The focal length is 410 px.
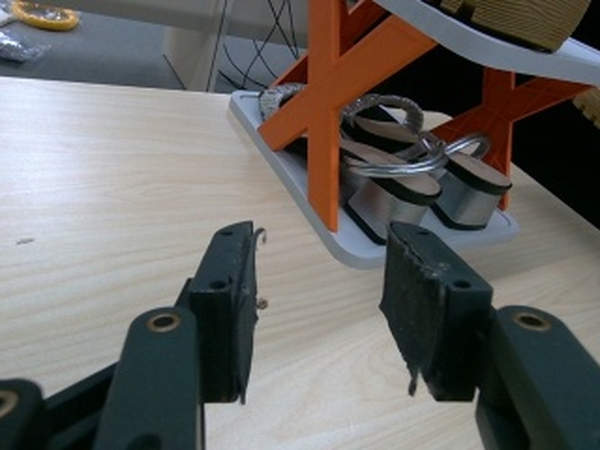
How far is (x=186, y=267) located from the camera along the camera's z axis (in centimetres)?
25.3

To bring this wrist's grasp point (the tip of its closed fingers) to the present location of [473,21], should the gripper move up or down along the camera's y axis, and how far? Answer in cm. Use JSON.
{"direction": "up", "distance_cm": 11.3}

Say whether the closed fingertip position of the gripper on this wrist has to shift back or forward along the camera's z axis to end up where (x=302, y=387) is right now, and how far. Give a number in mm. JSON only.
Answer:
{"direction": "forward", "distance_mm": 106}

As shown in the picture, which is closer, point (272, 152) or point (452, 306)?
point (452, 306)

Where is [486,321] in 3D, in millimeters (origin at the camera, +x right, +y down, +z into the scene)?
(33, 17, 74)

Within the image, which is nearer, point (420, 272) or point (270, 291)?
point (420, 272)

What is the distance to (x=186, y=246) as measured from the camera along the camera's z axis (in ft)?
0.875

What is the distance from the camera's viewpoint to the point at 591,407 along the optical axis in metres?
0.051

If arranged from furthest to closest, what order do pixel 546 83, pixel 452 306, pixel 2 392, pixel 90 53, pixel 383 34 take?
pixel 90 53
pixel 546 83
pixel 383 34
pixel 452 306
pixel 2 392

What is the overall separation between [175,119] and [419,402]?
314 millimetres

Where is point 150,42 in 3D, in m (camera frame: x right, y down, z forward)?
(-0.776, -0.950, 2.084)

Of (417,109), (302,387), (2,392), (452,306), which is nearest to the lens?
(2,392)

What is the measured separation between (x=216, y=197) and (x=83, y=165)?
0.099m

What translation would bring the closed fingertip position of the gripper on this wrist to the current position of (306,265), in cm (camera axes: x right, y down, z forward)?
(-0.2, 2.1, 17.8)

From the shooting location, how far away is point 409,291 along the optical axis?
8.8cm

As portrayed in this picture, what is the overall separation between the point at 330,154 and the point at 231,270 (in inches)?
9.28

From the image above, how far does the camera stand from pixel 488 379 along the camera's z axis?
7.1 centimetres

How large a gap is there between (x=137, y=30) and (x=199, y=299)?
2464 millimetres

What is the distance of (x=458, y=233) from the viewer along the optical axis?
0.376 m

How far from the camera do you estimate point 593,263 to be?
451 millimetres

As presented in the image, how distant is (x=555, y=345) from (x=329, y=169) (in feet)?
0.832

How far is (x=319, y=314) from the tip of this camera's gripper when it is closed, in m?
0.156

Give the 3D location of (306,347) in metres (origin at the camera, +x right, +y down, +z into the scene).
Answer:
(0.004, 0.072, 0.239)

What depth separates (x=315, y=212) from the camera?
1.066ft

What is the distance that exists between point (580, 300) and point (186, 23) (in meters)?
1.515

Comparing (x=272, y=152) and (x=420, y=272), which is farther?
(x=272, y=152)

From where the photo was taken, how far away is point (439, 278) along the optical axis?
7.7 centimetres
